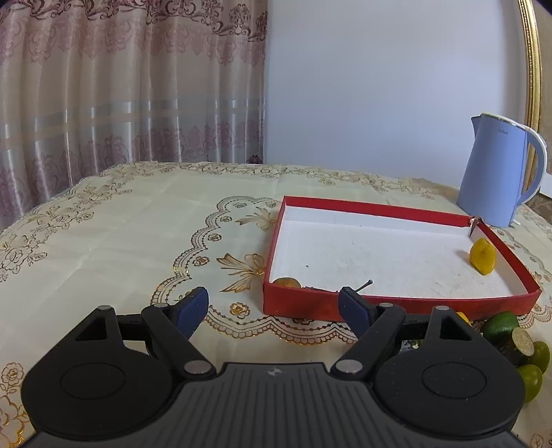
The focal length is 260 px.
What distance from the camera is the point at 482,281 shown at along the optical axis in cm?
24.0

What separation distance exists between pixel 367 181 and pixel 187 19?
0.872m

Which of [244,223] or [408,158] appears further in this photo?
[408,158]

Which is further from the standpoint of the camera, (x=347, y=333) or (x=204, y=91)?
(x=204, y=91)

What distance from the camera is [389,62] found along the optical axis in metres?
0.888

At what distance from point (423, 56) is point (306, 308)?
119.0 centimetres

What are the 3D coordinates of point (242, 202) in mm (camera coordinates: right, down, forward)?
(-53, -43, 417)

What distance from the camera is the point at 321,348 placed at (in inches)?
6.95

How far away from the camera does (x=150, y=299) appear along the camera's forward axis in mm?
209

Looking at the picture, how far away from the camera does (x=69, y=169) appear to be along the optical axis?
1.835 ft

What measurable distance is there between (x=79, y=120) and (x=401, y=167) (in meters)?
1.310

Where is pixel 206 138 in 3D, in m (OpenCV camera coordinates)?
(-0.297, -0.393, 1.053)

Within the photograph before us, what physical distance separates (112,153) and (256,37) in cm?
93.0

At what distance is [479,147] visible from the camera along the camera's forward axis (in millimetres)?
404

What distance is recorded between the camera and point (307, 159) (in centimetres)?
127.9

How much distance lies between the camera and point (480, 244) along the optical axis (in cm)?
25.7

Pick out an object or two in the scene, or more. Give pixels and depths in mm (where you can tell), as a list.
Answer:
- white floor [379, 253]: 291 mm
- blue electric kettle [500, 179]
- small orange-brown fruit [286, 283]: 205 mm
- yellow fruit [482, 257]: 251 mm

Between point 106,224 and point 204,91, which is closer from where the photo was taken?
point 106,224
